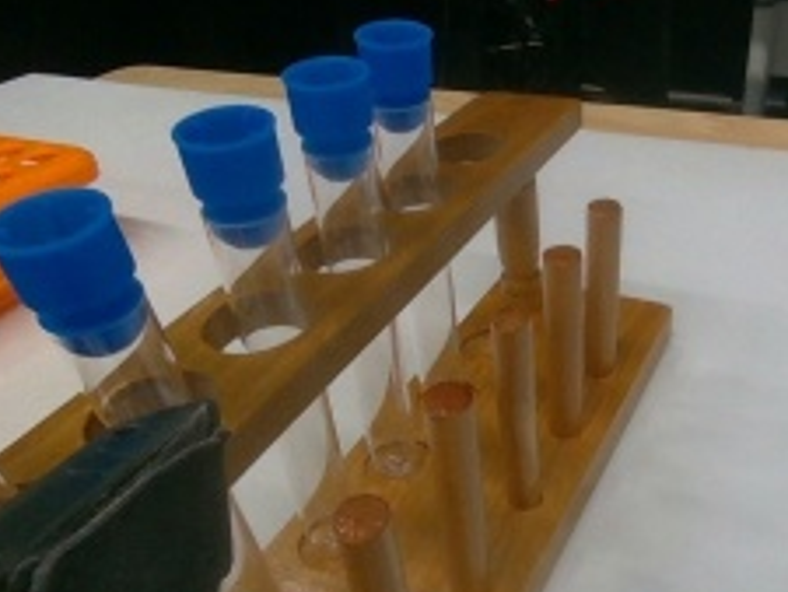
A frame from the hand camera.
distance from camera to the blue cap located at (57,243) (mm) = 95
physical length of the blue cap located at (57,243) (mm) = 23
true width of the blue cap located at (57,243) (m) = 0.014
